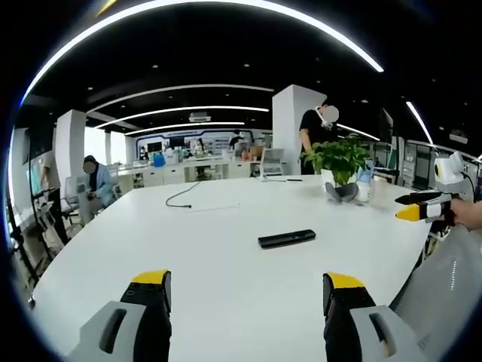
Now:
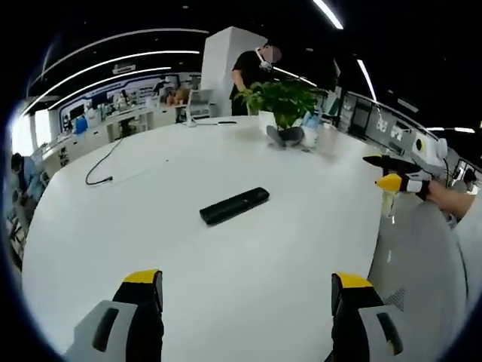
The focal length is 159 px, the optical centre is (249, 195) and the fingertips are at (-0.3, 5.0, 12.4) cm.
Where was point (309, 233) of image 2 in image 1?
[342, 266]
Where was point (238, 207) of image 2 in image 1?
[289, 240]
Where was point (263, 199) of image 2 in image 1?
[310, 238]
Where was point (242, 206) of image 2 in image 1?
[293, 240]
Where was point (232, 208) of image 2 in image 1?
[284, 241]
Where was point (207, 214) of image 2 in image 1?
[263, 241]
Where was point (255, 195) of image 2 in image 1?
[304, 234]
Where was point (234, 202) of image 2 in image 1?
[287, 236]
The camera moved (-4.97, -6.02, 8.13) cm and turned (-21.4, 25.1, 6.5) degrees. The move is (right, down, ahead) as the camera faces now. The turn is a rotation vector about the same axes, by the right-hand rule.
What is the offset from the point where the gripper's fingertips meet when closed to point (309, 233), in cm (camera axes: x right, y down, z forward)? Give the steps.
Match in image 1: (342, 266)
Lens distortion: too large to triangulate
Depth ≈ 28.1 cm
Right of the camera ≈ 11.4 cm
Down from the camera ≈ 7.1 cm
From the fingertips = (right, down, depth) − fingertips = (11.4, 7.1, 28.1) − (-0.3, 5.0, 12.4) = (11.7, 2.1, 15.7) cm
Would closing now pinch that exact spot? no
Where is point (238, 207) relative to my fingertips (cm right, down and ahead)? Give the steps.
Match in image 1: (289, 240)
Lens distortion: too large to triangulate
Depth ≈ 30.8 cm
Right of the camera = (x − centre x) × depth ÷ focal length = (238 − 249) × 30.8 ÷ 159 = -2.1 cm
Down from the camera = (y − centre y) × depth ÷ focal length = (207 − 195) × 30.8 ÷ 159 = 2.3 cm
From the fingertips = (right, down, depth) − fingertips = (-2.1, 2.3, 30.8) − (-0.3, 5.0, 12.4) = (-1.8, -2.7, 18.4) cm
Would closing now pinch that exact spot? no
